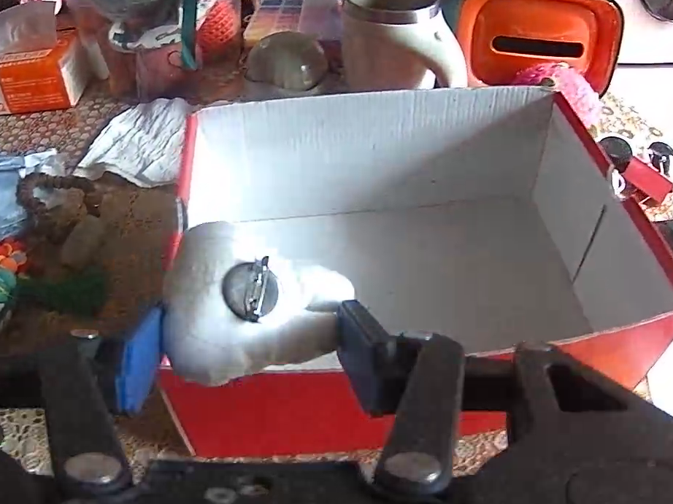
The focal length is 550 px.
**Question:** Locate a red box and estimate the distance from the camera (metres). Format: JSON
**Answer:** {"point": [291, 414], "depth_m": 0.244}

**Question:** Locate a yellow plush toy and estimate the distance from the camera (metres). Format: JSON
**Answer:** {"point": null, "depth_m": null}

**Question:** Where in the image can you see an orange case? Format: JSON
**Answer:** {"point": [537, 38]}

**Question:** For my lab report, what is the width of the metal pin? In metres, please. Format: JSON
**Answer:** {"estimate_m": 0.014}

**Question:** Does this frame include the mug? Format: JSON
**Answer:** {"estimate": true}

